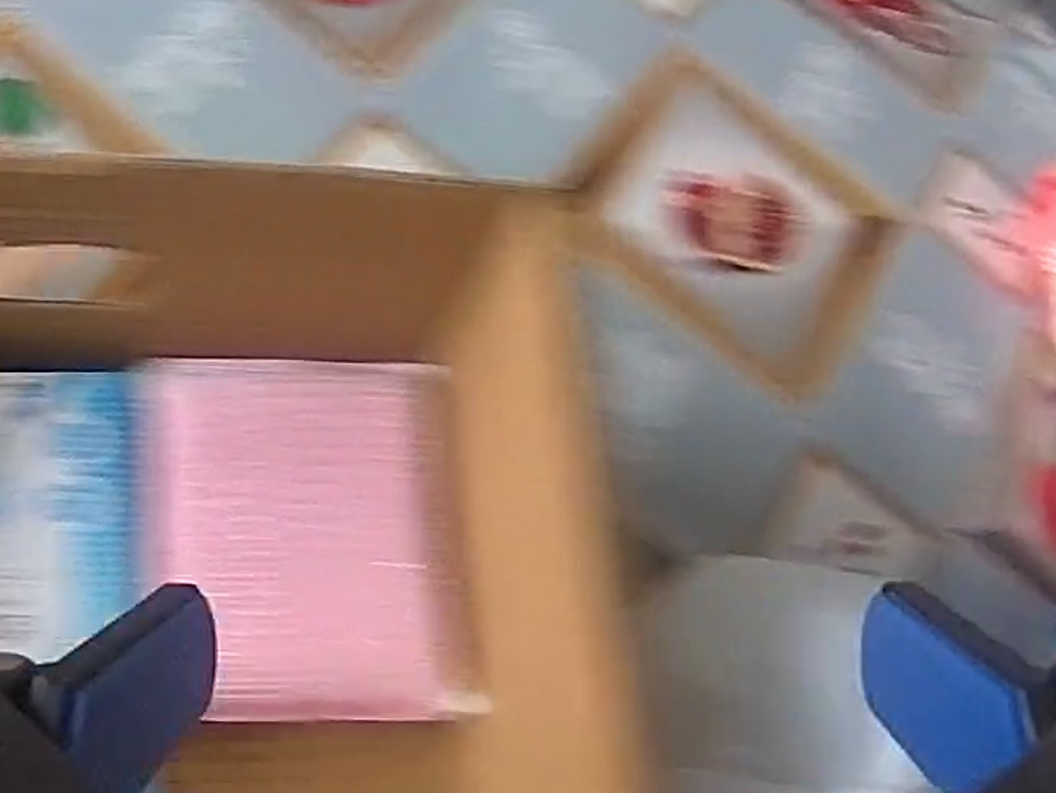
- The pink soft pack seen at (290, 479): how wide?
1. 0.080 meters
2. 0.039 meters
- 1.
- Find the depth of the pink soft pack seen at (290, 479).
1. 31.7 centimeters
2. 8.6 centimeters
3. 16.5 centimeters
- 1.
